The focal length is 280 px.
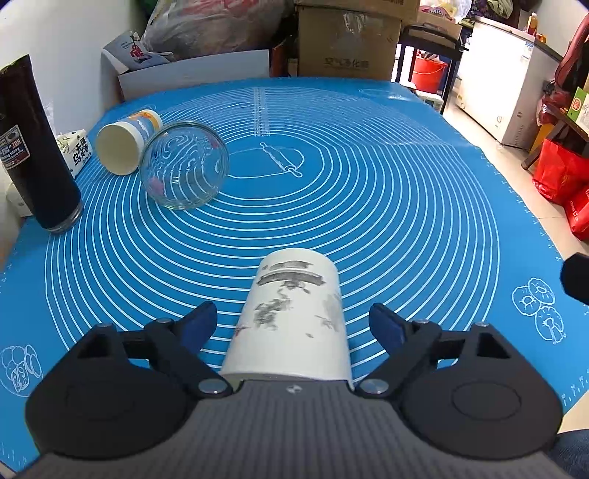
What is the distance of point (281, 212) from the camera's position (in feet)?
0.806

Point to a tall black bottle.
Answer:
(35, 155)

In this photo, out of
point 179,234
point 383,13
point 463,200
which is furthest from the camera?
point 383,13

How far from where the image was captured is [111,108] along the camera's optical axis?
18.34 inches

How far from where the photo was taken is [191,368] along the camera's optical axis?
0.066 metres

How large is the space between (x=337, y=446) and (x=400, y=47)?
0.791m

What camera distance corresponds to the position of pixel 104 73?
424 mm

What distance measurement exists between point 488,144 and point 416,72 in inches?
33.36

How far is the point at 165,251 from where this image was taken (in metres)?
0.214

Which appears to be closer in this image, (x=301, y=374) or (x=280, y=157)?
(x=301, y=374)

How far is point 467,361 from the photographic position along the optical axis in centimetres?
6.0

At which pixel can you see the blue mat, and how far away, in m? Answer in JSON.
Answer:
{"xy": [368, 192], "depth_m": 0.266}

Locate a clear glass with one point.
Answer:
(184, 170)

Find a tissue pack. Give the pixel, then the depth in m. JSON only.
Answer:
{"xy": [76, 149], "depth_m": 0.280}

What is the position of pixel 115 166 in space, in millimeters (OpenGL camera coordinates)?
(-221, 90, -277)

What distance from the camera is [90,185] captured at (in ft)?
0.907

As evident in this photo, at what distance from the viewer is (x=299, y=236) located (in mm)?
227

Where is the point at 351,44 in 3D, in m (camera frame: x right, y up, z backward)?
(0.130, 0.457, -0.513)

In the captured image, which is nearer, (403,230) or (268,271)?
(268,271)

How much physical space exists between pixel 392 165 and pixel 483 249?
5.61 inches

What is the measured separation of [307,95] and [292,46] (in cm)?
26.5
